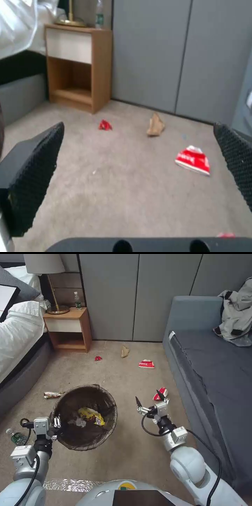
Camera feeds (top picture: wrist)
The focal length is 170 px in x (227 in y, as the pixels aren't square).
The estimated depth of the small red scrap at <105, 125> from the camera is 45 inches.
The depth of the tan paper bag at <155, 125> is 47 inches.
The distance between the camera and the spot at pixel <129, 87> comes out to 59 inches.
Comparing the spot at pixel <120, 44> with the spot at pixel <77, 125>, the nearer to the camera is the spot at pixel <77, 125>.
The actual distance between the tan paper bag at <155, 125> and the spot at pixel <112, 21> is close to 29 inches.
